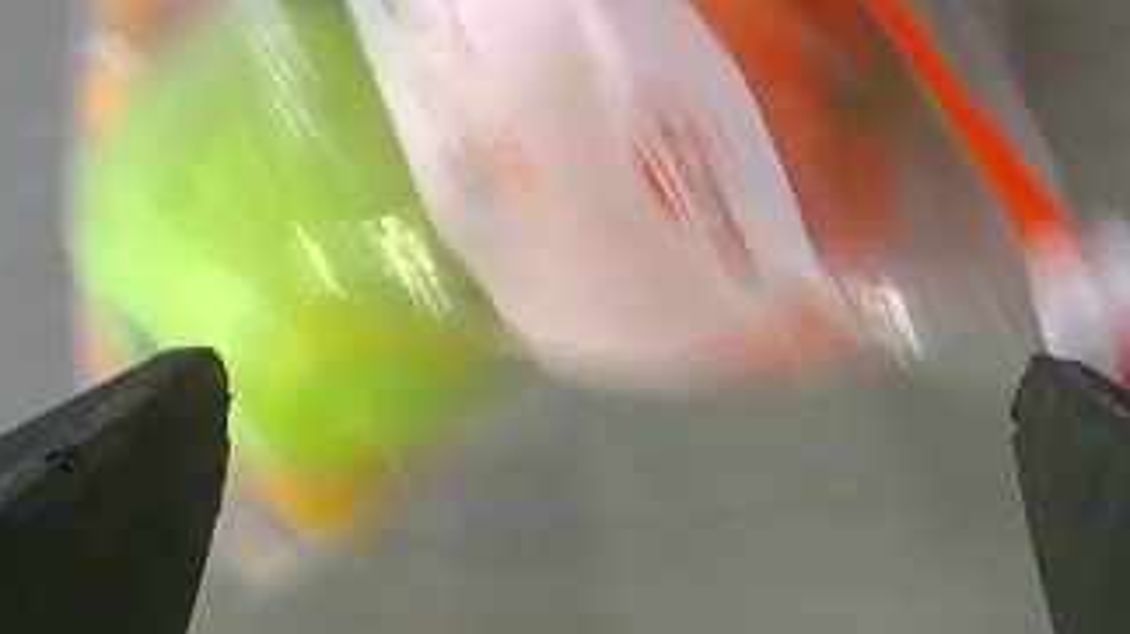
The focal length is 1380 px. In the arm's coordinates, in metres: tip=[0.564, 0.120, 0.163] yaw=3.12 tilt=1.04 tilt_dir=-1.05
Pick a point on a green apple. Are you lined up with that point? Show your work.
Green apple: pixel (250, 222)
Going straight down, the gripper lands at: (1116, 296)
Offset right in the image ≈ -0.085 m
Offset up in the image ≈ 0.014 m
Image right, in the arm's axes = (cos(yaw), sin(yaw)) = (cos(3.12), sin(3.12)) = (-1.000, 0.022)
Image up, in the arm's axes = (-sin(yaw), cos(yaw)) = (-0.022, -1.000)
Move = offset right × image right + offset up × image up = -0.085 × (-1.000, 0.022) + 0.014 × (-0.022, -1.000) = (0.085, -0.016) m
Goal = tip + move = (0.564, 0.120) + (0.085, -0.016) = (0.649, 0.104) m
Distance to move = √(0.085² + (-0.016)²) = 0.086 m
Lined up (within 0.02 m)? 0.086 ≥ 0.02, so no
